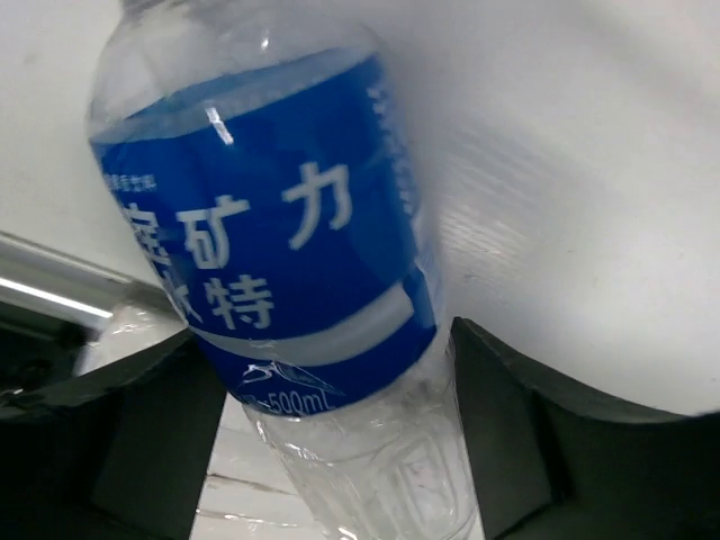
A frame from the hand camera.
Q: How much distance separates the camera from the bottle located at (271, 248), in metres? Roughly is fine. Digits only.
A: 0.08
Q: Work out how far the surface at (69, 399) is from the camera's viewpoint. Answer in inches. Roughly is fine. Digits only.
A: 3
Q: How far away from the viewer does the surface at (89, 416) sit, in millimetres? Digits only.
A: 69
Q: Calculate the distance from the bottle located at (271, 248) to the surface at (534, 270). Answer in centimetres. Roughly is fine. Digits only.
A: 11
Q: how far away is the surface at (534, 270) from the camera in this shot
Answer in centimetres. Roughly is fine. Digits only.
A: 16
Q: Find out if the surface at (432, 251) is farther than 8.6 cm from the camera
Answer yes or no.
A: Yes.
